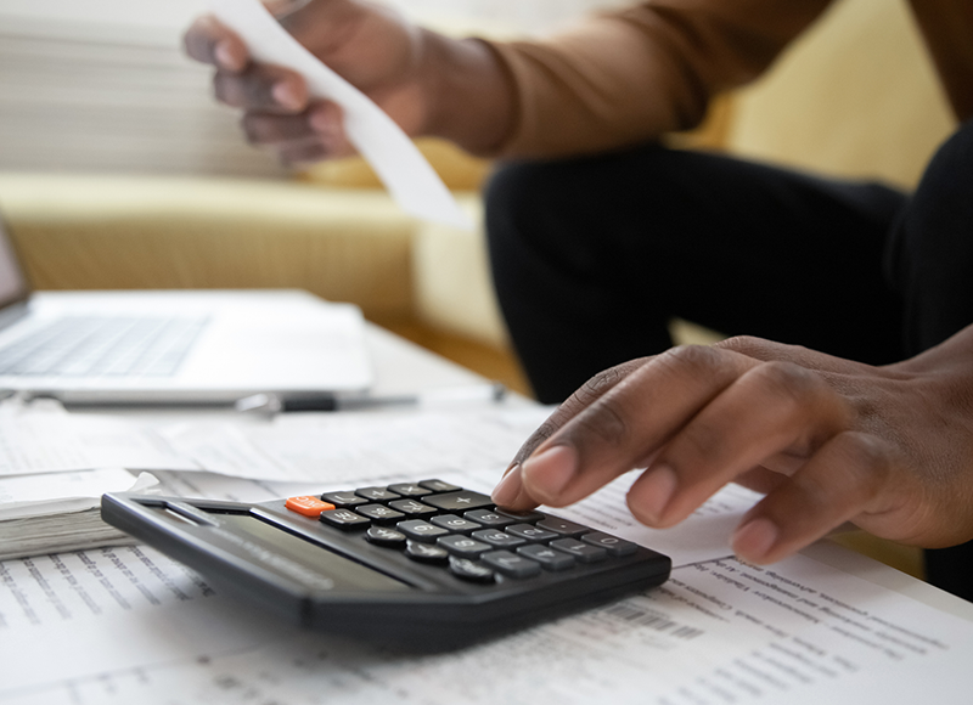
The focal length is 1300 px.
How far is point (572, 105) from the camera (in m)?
0.839
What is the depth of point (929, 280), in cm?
56.0
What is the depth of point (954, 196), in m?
0.559
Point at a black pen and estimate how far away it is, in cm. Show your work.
Position in the image: (371, 400)
Edges: (235, 407), (505, 393)
Size in the image = √((505 - 235)² + (407 - 393)²) = 270 px
Actual size ≈ 13.5 cm
Depth = focal length × actual size / size in the image = 1300 × 13.5 / 270 = 65.0 cm
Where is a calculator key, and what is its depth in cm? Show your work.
Position in the image: (459, 501)
Edges: (423, 501), (493, 501)
Size in the image = 493 - 423 = 70 px
Actual size ≈ 2.2 cm
Depth = focal length × actual size / size in the image = 1300 × 2.2 / 70 = 40.9 cm
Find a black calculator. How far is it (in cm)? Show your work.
Position in the image: (393, 562)
Edges: (101, 513), (661, 581)
Size in the image = √((661 - 101)² + (581 - 513)²) = 564 px
Actual size ≈ 15.6 cm
Depth = focal length × actual size / size in the image = 1300 × 15.6 / 564 = 36.0 cm
